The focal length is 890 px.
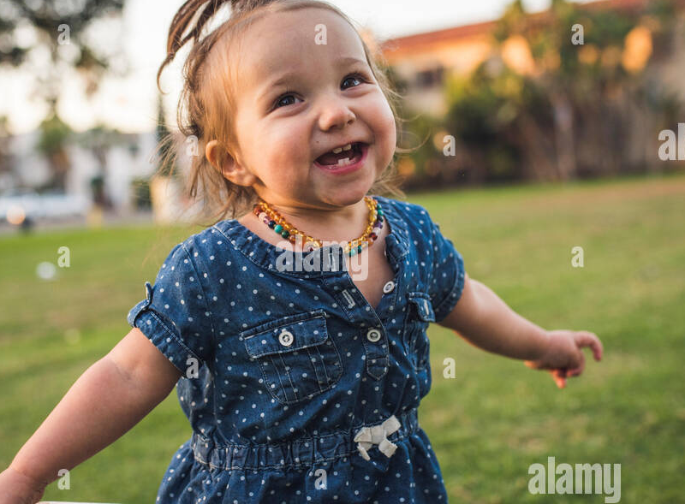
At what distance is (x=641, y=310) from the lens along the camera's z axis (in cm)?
561

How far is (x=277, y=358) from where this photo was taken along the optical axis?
1474 mm

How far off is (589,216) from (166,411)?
9.21 meters

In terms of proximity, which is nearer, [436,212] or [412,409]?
[412,409]

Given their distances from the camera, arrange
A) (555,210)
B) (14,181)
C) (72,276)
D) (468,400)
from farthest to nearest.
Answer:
(14,181)
(555,210)
(72,276)
(468,400)

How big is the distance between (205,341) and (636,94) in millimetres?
30107

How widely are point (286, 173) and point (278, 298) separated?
0.21 metres

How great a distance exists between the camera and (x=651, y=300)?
5884 mm

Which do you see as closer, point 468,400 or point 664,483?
point 664,483

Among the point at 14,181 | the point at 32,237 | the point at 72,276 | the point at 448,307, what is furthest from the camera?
the point at 14,181

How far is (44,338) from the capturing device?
6577mm

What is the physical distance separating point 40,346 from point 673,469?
463 cm

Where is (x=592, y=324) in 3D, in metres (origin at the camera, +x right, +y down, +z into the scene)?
(1.50, 0.44, 5.35)

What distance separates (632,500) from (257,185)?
1814mm

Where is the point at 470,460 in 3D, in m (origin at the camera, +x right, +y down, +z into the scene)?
(0.47, 0.78, 3.27)

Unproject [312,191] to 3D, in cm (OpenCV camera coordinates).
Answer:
(-5, -10, 152)

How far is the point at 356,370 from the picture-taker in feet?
4.93

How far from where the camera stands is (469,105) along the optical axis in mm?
29705

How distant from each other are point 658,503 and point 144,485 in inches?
71.1

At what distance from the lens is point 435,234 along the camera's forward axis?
1.77 m

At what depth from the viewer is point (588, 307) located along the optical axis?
5848mm

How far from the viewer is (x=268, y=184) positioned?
5.06ft

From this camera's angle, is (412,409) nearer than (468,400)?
Yes
